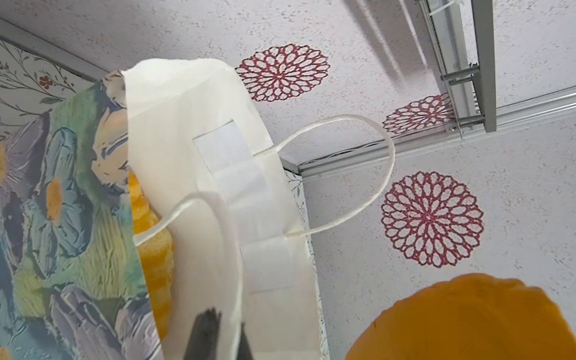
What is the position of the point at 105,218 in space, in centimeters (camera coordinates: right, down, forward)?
(-7.3, 1.4, 12.9)

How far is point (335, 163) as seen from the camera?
1.04 meters

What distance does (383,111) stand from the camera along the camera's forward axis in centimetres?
80.4

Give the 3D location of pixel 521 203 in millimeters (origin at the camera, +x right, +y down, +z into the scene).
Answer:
(493, 37, 870)

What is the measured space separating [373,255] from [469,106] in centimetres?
41.8

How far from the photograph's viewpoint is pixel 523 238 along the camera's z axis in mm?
866

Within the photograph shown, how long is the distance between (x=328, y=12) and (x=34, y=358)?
460mm

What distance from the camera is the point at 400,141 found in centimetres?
97.5

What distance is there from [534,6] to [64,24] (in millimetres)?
644

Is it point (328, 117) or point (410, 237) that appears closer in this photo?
point (328, 117)

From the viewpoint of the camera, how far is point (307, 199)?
106.8 cm

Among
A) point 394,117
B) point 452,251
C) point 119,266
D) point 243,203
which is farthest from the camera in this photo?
point 452,251

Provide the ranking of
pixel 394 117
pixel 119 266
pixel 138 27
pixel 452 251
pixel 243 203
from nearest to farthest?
pixel 119 266 < pixel 243 203 < pixel 138 27 < pixel 394 117 < pixel 452 251

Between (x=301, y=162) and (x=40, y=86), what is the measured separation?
0.78 meters

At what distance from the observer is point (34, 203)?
15.7cm

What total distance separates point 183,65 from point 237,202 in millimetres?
124

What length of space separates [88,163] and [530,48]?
728 millimetres

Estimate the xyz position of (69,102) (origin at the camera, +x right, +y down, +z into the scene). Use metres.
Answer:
(-0.102, -0.034, 0.143)

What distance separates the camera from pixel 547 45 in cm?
64.0

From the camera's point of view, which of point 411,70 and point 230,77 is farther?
point 411,70

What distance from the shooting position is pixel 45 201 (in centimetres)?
15.2

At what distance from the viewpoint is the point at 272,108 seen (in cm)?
69.1
